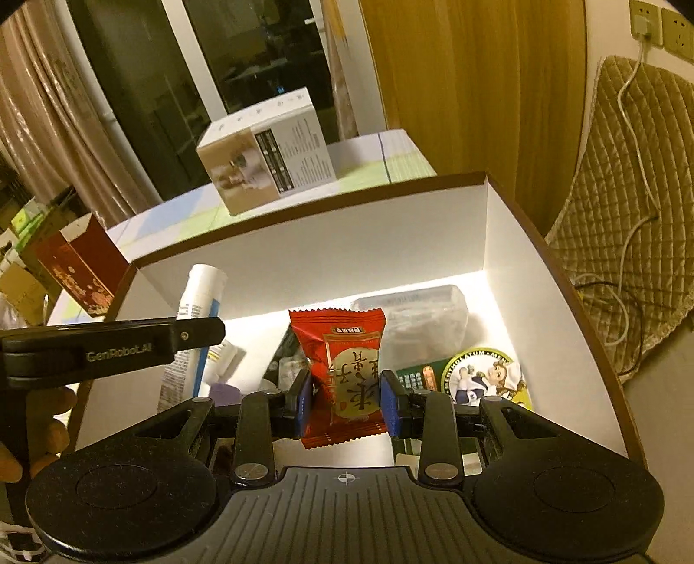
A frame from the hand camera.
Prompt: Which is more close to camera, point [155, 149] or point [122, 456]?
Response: point [122, 456]

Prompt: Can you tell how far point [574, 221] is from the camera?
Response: about 61.6 centimeters

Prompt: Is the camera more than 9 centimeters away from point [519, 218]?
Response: yes

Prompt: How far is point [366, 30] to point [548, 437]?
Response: about 61.2 centimeters

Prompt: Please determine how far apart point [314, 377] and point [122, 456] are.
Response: about 8.6 centimeters

